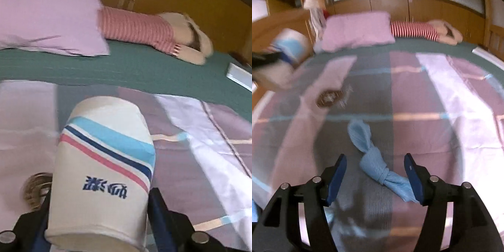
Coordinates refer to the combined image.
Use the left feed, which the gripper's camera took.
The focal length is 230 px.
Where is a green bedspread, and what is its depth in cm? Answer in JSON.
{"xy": [149, 77], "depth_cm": 72.1}
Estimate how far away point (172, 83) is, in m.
0.73
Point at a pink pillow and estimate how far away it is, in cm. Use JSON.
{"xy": [38, 12], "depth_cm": 67.0}
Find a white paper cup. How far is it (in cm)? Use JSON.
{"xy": [103, 175], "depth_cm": 10.1}
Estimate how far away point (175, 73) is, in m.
0.82
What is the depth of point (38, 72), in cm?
57.8
